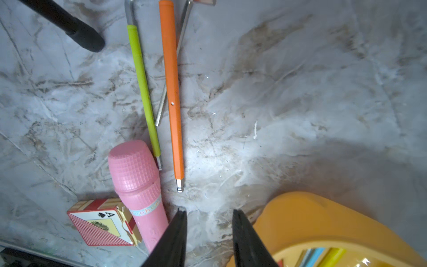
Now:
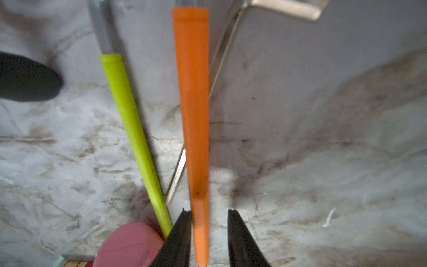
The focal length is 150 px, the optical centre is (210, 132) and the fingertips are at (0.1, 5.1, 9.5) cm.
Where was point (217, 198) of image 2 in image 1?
[187, 120]
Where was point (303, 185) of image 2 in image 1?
[235, 104]
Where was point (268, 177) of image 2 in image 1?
[215, 100]
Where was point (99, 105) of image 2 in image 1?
[122, 57]
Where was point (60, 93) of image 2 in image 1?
[102, 50]
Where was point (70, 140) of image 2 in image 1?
[102, 82]
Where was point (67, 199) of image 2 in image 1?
[90, 132]
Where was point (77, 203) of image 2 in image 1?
[97, 135]
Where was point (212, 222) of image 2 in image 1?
[185, 142]
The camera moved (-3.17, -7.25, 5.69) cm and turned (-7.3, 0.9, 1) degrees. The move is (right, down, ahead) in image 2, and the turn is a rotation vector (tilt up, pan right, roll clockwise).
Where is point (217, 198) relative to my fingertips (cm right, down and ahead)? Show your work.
Match in image 1: (187, 120)
Lens distortion: small
With the camera's turn undone = (187, 120) rotated by (7.3, -0.9, -1) degrees = (184, 101)
Shift in y = 101 − 198 = -97 px
Pixels from centre = 101 − 132 = -31 px
Depth = (focal length × move down − pixels from centre × move ahead) ÷ shift = (150 × (-7.25) − (-31) × 5.69) ÷ (-97) = (-1087.5 − (-176.39)) ÷ (-97) = -911.11 ÷ (-97) = 9.4 cm
Right of the camera ≈ 0.4 cm
Down from the camera ≈ 3.9 cm
From the fingertips = (right, down, depth) − fingertips = (0.4, 3.9, 9.4) − (0.1, 5.1, 9.5) = (0.3, -1.2, -0.1) cm
Is that point where the fingertips would close? maybe
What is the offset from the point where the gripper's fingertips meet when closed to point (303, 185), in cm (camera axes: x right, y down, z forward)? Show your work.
Match in image 1: (235, 104)
Lens distortion: small
With the camera's turn undone = (235, 104) rotated by (7.3, -0.9, -1) degrees = (233, 83)
Shift in y = 83 − 185 = -102 px
Pixels from centre = 83 − 132 = -49 px
Depth = (focal length × move down − pixels from centre × move ahead) ÷ shift = (150 × (-7.25) − (-49) × 5.69) ÷ (-102) = (-1087.5 − (-278.81)) ÷ (-102) = -808.69 ÷ (-102) = 7.9 cm
Right of the camera ≈ 4.9 cm
Down from the camera ≈ 2.6 cm
From the fingertips = (right, down, depth) − fingertips = (4.9, 2.6, 7.9) − (0.1, 5.1, 9.5) = (4.8, -2.5, -1.6) cm
Is that point where the fingertips would close? no
